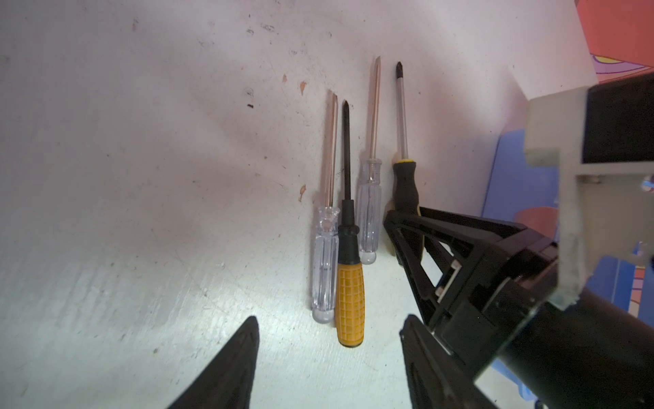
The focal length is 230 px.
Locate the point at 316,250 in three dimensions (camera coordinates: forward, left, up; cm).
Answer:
(15.4, 0.9, -3.1)

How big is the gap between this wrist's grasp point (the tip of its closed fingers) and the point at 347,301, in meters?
0.066

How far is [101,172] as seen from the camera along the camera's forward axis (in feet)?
0.336

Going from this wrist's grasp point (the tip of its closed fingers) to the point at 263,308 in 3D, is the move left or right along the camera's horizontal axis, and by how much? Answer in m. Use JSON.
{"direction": "left", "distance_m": 0.041}

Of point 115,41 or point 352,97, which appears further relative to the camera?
point 352,97

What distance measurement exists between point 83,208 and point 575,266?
215 mm

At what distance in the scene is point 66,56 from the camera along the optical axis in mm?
95

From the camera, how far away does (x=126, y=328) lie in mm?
111

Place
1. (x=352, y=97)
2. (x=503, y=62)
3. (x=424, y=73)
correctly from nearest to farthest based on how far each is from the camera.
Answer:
1. (x=352, y=97)
2. (x=424, y=73)
3. (x=503, y=62)

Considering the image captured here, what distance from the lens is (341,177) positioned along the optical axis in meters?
0.169

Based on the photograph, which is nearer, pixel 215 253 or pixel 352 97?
pixel 215 253

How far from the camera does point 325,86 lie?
0.157 meters

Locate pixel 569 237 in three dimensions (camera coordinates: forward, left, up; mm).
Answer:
(99, -104, -15)

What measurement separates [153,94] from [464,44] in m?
0.278

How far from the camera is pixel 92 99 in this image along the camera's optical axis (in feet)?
0.326

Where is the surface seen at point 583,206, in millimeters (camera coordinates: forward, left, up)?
(99, -110, -2)

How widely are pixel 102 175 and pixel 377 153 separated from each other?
0.547 feet

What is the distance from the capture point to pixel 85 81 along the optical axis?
9.8 cm

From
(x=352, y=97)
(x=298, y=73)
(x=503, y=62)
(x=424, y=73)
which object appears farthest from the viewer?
(x=503, y=62)

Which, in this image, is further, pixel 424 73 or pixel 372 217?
pixel 424 73

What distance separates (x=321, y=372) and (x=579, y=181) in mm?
188

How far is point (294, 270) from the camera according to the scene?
0.509 feet

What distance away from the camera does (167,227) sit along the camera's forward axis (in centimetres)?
11.6

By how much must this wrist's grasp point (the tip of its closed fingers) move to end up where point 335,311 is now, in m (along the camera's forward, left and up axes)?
(0.069, -0.005, -0.022)

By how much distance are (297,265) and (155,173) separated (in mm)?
94

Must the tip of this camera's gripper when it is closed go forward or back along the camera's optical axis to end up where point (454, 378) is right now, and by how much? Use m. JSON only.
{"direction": "back", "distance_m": 0.030}

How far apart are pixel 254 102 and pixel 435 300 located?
157 millimetres
